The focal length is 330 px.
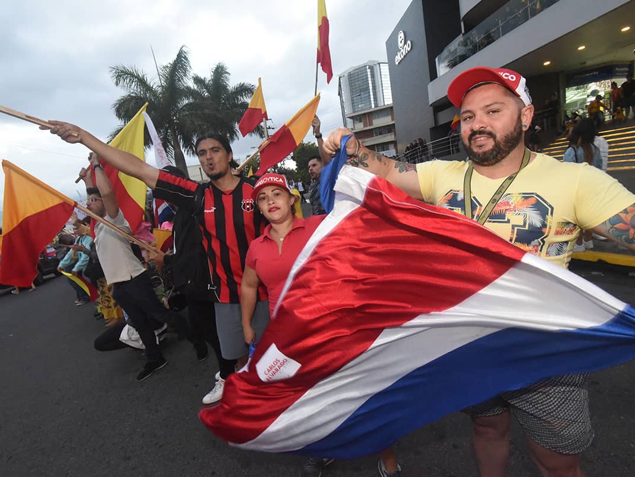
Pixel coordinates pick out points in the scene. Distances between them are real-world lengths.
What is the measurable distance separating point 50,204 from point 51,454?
2249mm

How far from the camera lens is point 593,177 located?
133 centimetres

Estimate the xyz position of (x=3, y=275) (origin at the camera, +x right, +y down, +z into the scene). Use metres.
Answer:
(-2.75, 0.32, 2.91)

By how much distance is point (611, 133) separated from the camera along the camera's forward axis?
1247 centimetres

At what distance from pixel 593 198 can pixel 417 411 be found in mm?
1214

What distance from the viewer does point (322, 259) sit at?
63.1 inches

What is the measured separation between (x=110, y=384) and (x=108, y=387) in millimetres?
88

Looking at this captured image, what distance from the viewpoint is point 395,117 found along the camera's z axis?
29706 mm

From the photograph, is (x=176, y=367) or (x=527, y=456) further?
(x=176, y=367)

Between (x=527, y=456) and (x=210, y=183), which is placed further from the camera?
(x=210, y=183)

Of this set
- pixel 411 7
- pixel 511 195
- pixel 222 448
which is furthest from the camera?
pixel 411 7

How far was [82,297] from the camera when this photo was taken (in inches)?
330

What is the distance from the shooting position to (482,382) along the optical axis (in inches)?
58.9

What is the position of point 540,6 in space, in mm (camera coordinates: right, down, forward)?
(8188, -8511, 12150)

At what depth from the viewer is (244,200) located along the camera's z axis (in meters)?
2.72

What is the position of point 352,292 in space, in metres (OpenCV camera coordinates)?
(0.16, 0.25, 1.51)

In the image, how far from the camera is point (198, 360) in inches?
164

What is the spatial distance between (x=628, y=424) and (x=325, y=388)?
207 cm

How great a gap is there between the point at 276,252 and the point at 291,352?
0.78m

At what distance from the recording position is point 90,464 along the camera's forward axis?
8.75ft

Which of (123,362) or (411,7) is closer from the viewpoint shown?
(123,362)

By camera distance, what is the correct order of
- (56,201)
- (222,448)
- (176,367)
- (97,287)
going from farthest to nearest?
1. (97,287)
2. (176,367)
3. (56,201)
4. (222,448)

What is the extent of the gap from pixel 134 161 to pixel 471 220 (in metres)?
2.56
